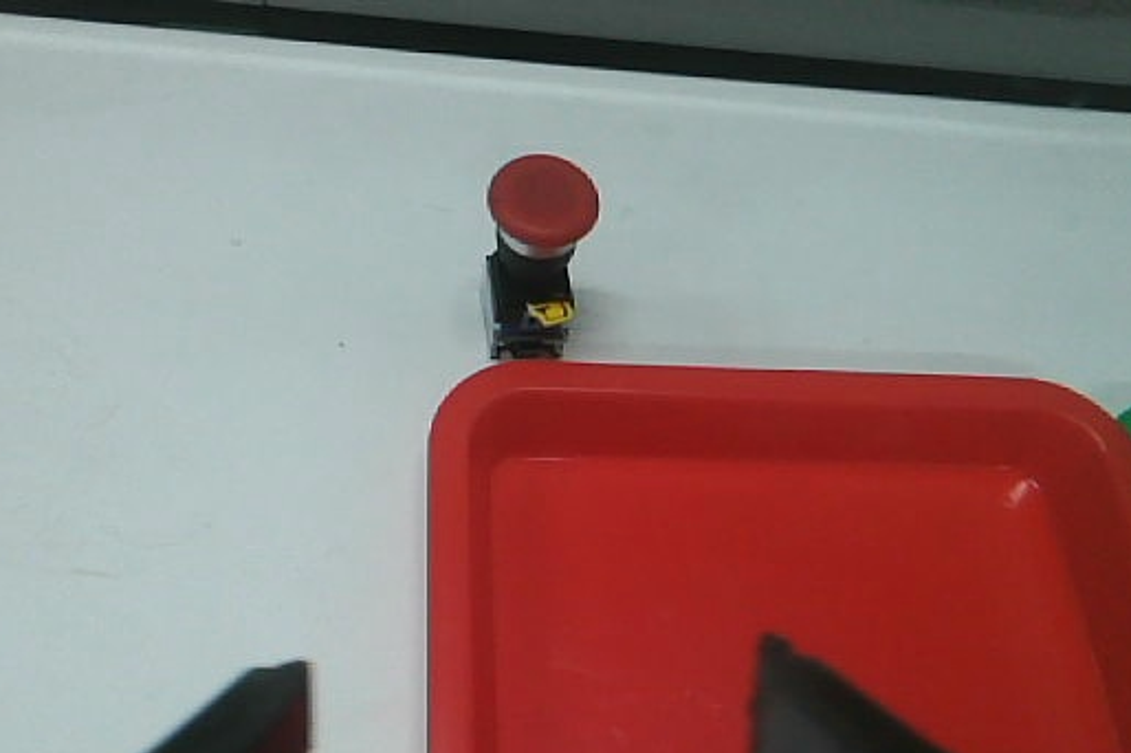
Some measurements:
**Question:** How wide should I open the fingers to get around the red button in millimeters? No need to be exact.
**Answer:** Close to 37 millimeters.

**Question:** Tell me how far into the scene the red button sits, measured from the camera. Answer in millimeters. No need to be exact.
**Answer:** It's about 367 millimeters away.

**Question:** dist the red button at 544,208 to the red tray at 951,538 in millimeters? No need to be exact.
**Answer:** I'd say 200 millimeters.

